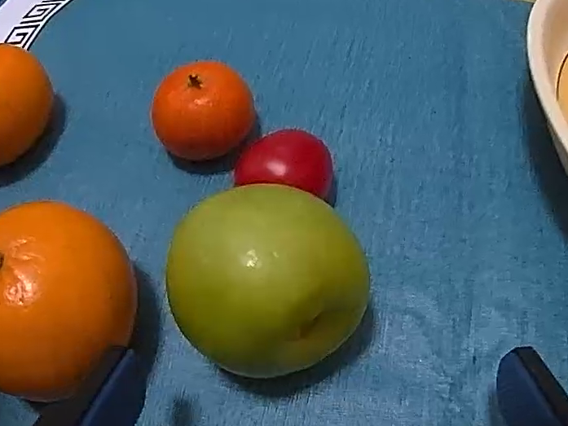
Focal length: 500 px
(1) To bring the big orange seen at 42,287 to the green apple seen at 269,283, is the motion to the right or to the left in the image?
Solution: Right.
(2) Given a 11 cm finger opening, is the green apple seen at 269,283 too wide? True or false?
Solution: False.
